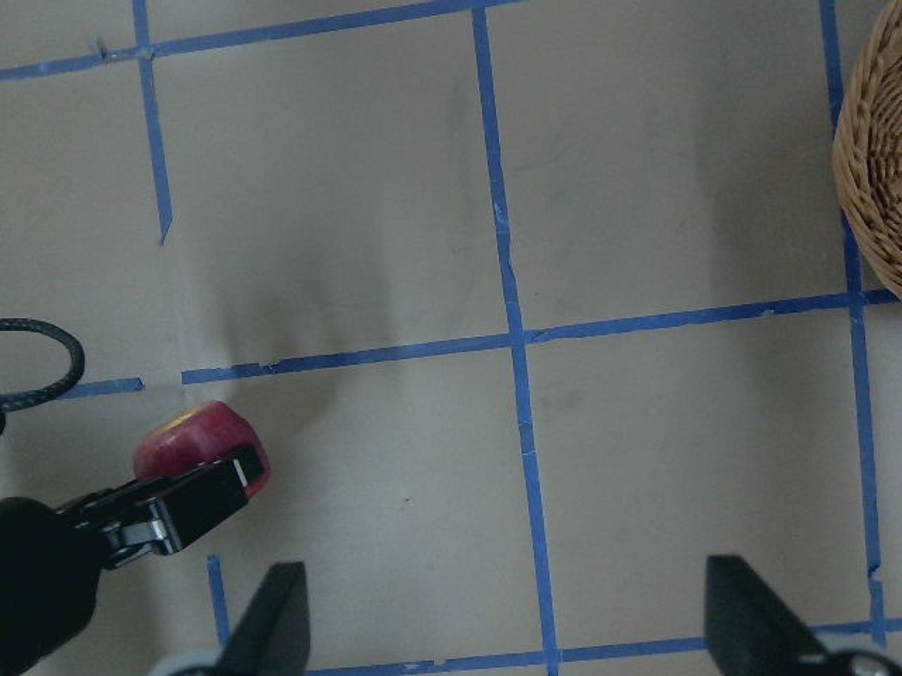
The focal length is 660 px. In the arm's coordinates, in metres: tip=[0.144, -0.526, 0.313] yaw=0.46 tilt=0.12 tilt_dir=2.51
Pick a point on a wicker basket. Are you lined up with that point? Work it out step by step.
Wicker basket: pixel (860, 119)
Where the gripper would land: (497, 415)
Error right in the picture ≈ 0.215 m
Error up in the picture ≈ 0.180 m
Picture right, in the arm's axes = (cos(yaw), sin(yaw)) = (cos(0.46), sin(0.46)) = (0.896, 0.444)
Picture up, in the arm's axes = (-sin(yaw), cos(yaw)) = (-0.444, 0.896)
Move = error right * picture right + error up * picture up = 0.215 * (0.896, 0.444) + 0.180 * (-0.444, 0.896) = (0.113, 0.257) m
Goal = tip + move = (0.144, -0.526) + (0.113, 0.257) = (0.257, -0.269) m
Length of the move = sqrt(0.113^2 + 0.257^2) = 0.281 m
Lined up (within 0.02 m)? 0.281 >= 0.02, so no
